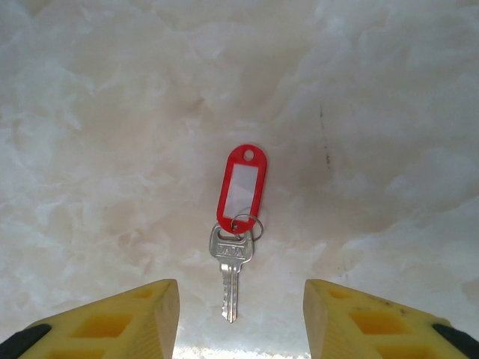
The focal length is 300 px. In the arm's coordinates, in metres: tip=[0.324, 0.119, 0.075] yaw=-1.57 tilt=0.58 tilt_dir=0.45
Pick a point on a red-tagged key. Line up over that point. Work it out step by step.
Red-tagged key: pixel (231, 259)
Going straight down, the gripper lands at: (274, 256)
Offset right in the image ≈ -0.023 m
Offset up in the image ≈ -0.002 m
Image right, in the arm's axes = (cos(yaw), sin(yaw)) = (cos(-1.57), sin(-1.57)) = (0.001, -1.000)
Image up, in the arm's axes = (-sin(yaw), cos(yaw)) = (1.000, 0.001)
Move = offset right · image right + offset up · image up = -0.023 · (0.001, -1.000) + (-0.002) · (1.000, 0.001) = (-0.002, 0.023) m
New position = tip + move = (0.324, 0.119) + (-0.002, 0.023) = (0.322, 0.142) m
Length of the move = √((-0.002)² + 0.023²) = 0.023 m
Already lined up (within 0.02 m)? 0.023 ≥ 0.02, so no
